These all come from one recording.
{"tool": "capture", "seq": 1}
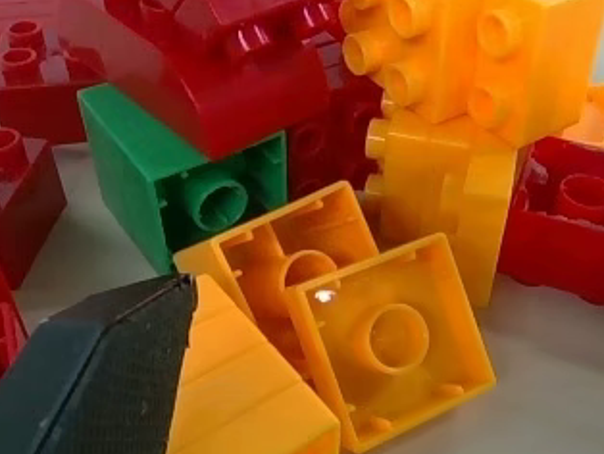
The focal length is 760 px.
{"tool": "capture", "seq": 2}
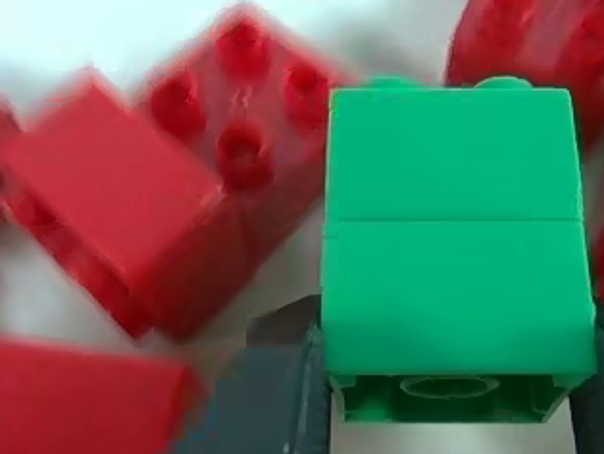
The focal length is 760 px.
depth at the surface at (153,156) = 12.1 cm
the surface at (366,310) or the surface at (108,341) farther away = the surface at (108,341)
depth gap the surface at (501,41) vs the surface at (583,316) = 4.8 cm
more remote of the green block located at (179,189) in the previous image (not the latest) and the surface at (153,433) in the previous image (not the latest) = the green block located at (179,189) in the previous image (not the latest)
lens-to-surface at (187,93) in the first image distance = 13.7 cm
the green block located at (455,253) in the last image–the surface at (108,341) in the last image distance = 6.9 cm
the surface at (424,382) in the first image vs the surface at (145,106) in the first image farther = the surface at (145,106) in the first image
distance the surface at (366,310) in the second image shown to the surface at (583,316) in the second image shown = 2.4 cm
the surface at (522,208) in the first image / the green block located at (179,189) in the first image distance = 6.8 cm
